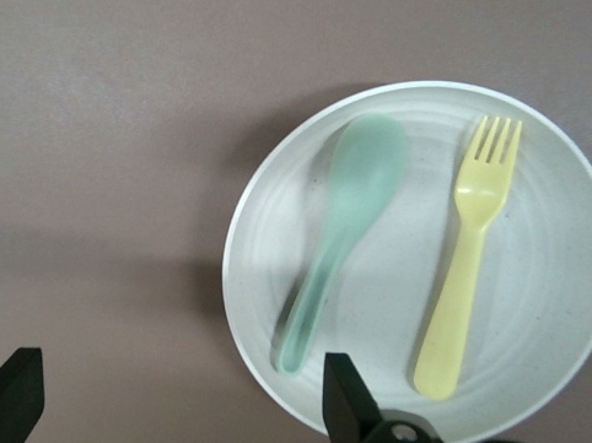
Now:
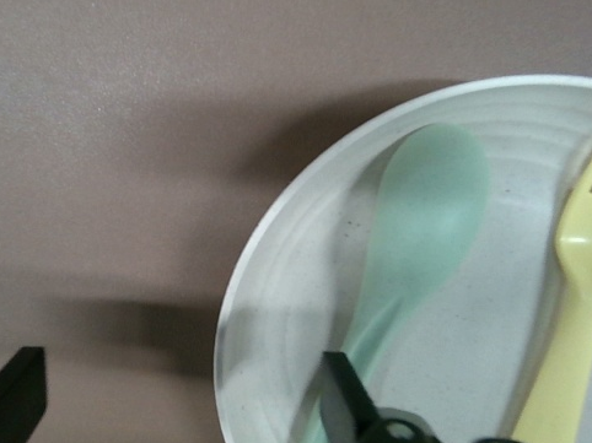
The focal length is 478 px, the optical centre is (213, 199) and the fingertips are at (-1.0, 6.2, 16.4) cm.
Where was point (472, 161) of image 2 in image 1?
[393, 137]
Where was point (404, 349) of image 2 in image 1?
[353, 269]
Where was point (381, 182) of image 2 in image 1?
[334, 152]
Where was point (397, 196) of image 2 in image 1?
[344, 160]
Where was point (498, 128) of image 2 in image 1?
[412, 115]
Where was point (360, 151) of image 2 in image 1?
[320, 130]
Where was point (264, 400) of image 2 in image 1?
[257, 307]
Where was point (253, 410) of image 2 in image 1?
[249, 315]
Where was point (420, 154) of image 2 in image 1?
[359, 133]
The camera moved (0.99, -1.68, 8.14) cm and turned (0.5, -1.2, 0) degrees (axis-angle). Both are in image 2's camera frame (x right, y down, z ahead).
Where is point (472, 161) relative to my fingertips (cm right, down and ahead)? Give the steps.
Same point in image 1: (393, 137)
Lens distortion: small
Corrected for the turn = (393, 137) rotated by (-0.5, 1.2, 0) degrees = (404, 141)
Disparity in x = 404 - 472 = -68 px
Pixels from centre = 404 - 213 = 191 px
Depth = (focal length × move right - pixels from centre × move ahead) / disparity = (478 × 0.99 - 191 × 8.14) / (-68) = (473.22 - 1554.74) / (-68) = -1081.52 / (-68) = 15.9 cm
Right of the camera = (x - centre x) × depth / focal length = (472 - 213) × 15.9 / 478 = 8.6 cm
Down from the camera = (y - centre y) × depth / focal length = (161 - 199) × 15.9 / 478 = -1.3 cm
From the fingertips = (right, down, depth) - fingertips = (8.6, -1.3, 15.9) - (-1.0, 6.2, 16.4) = (9.6, -7.5, -0.5) cm
Is that point where the fingertips would close? no
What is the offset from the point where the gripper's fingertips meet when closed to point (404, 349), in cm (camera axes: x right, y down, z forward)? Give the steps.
Same point in image 1: (353, 269)
Lens distortion: small
Corrected for the turn = (353, 269) rotated by (-0.5, 1.2, 0) degrees = (364, 274)
Disparity in y = 274 - 349 = -75 px
Pixels from centre = 274 - 199 = 75 px
Depth = (focal length × move down - pixels from centre × move ahead) / disparity = (478 × (-1.68) - 75 × 8.14) / (-75) = (-803.04 - 610.5) / (-75) = -1413.54 / (-75) = 18.8 cm
Right of the camera = (x - centre x) × depth / focal length = (404 - 213) × 18.8 / 478 = 7.5 cm
Down from the camera = (y - centre y) × depth / focal length = (349 - 199) × 18.8 / 478 = 5.9 cm
From the fingertips = (right, down, depth) - fingertips = (7.5, 5.9, 18.8) - (-1.0, 6.2, 16.4) = (8.5, -0.3, 2.4) cm
Is that point where the fingertips would close? no
